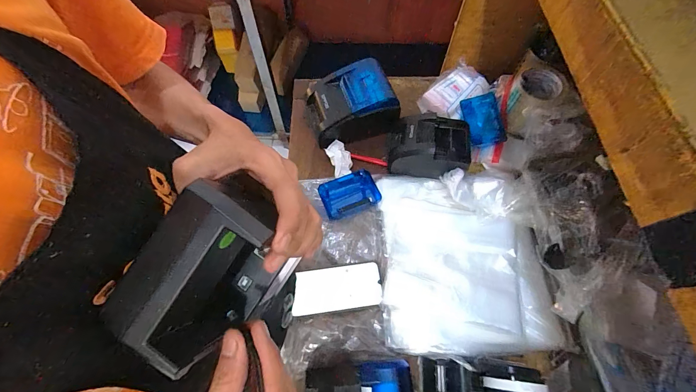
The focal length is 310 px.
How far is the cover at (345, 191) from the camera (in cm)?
61.3
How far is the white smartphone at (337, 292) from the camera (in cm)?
54.0
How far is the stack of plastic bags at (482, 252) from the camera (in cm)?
54.5
